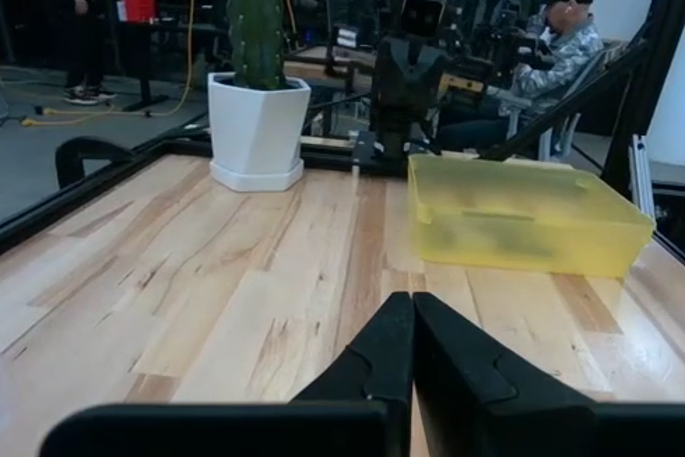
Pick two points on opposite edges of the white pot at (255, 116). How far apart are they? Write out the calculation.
True size: about 13.3 cm
Edge pixels: (259, 91), (259, 190)
Size in pixels = 190 - 91 = 99 px
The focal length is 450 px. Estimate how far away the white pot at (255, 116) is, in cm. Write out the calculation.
Depth = focal length * true size / size in pixels = 450 * 13.3 / 99 = 60.5 cm
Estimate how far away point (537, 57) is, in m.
1.786
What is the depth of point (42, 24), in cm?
435.9
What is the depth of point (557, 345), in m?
0.381
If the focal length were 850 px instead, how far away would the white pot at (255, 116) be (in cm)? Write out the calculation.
Depth = focal length * true size / size in pixels = 850 * 13.3 / 99 = 114.2 cm
